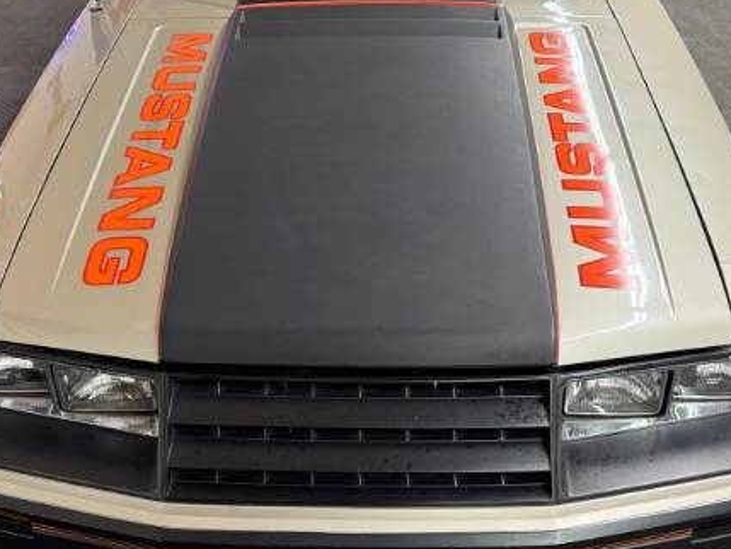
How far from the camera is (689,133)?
1981 mm

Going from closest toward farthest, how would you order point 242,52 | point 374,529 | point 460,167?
point 374,529 → point 460,167 → point 242,52

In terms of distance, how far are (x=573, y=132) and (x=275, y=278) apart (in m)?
0.75

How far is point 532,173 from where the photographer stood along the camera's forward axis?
1815 mm

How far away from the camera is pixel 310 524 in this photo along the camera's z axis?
58.7 inches

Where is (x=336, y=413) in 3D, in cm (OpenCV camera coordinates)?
(-5, 23, 152)

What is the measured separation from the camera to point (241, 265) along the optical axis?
1.61m

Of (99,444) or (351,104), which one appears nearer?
(99,444)

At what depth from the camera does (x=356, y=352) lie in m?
1.49

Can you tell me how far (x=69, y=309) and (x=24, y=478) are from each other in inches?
11.4

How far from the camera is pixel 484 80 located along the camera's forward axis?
2.06 metres

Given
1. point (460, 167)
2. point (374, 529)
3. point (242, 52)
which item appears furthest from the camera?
point (242, 52)

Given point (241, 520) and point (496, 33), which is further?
point (496, 33)

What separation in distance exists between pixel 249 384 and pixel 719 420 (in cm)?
82

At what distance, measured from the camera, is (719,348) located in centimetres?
157

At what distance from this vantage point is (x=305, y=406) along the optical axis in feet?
5.01

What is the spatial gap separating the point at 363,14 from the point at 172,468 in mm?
1228

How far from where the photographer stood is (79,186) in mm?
1859

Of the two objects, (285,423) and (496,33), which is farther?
(496,33)

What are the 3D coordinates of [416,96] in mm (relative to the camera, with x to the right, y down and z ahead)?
(110, -386, 2000)

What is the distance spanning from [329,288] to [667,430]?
0.63m

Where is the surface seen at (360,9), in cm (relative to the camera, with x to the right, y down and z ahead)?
(-1, -65, 226)

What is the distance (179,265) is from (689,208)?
96 centimetres
